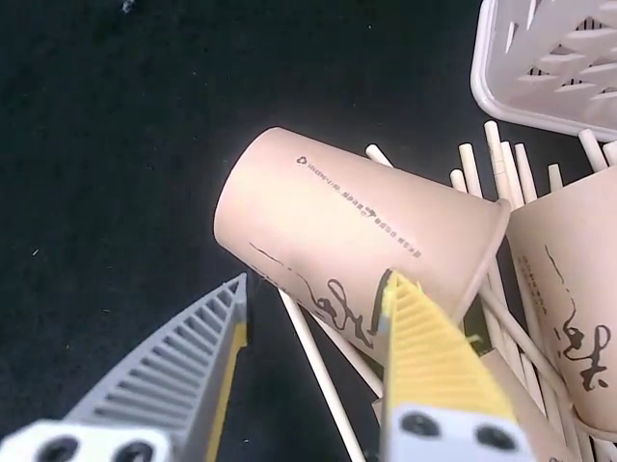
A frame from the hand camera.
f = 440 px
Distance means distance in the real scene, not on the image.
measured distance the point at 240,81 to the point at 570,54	13.3 centimetres
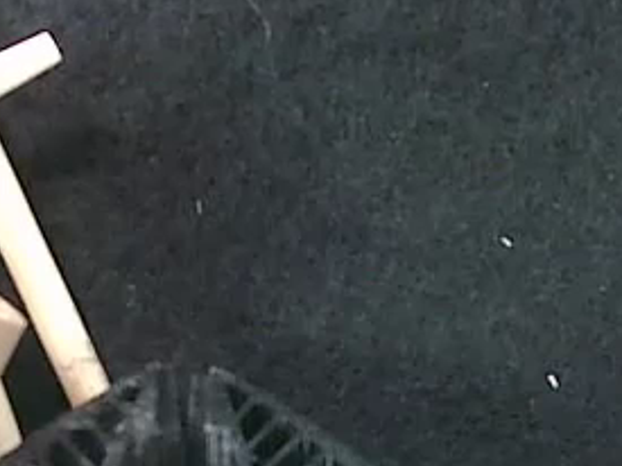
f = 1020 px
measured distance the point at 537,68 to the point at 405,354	4.3 centimetres
